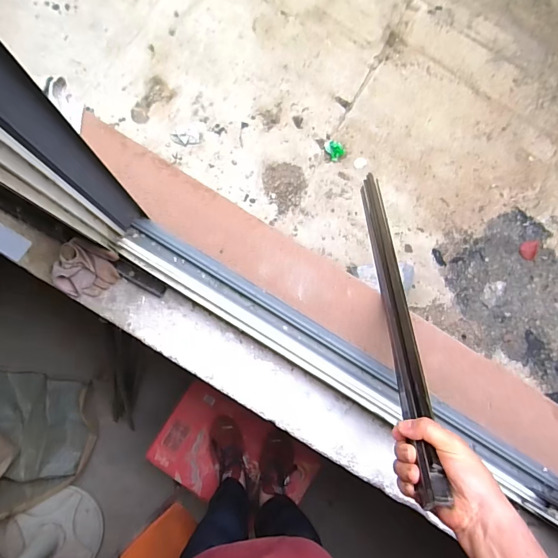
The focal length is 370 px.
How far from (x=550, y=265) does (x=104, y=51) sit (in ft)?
7.151

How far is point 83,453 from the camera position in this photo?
1.491 m

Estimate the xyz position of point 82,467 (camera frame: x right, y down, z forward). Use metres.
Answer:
(-0.783, 0.751, 1.483)

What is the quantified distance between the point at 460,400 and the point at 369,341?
0.626 feet

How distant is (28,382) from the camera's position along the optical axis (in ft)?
5.029

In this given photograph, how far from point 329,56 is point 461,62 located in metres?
0.678

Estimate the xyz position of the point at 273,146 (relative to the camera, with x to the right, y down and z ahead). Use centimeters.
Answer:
(-2.2, -57.8, 162.9)

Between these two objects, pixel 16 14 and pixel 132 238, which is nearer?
pixel 132 238

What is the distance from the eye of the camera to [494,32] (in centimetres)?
190.1

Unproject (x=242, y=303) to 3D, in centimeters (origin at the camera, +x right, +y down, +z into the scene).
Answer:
(-6.0, 4.0, 61.2)

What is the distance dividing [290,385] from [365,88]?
62.53 inches

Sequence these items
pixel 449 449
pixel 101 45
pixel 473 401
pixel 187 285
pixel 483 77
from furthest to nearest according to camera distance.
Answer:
pixel 483 77
pixel 101 45
pixel 473 401
pixel 187 285
pixel 449 449

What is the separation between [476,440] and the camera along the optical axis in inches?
23.93

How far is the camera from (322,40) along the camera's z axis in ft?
5.646

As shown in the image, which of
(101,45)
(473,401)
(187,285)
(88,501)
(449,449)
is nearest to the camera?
(449,449)

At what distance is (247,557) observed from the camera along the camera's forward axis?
2.242 ft

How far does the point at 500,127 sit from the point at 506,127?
3.9cm

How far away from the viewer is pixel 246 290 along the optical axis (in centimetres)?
61.3

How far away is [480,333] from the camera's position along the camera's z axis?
157.0 centimetres

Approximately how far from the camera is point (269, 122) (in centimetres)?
164.9

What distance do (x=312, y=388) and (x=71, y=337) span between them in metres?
1.381

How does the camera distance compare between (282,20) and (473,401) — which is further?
(282,20)

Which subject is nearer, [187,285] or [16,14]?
[187,285]
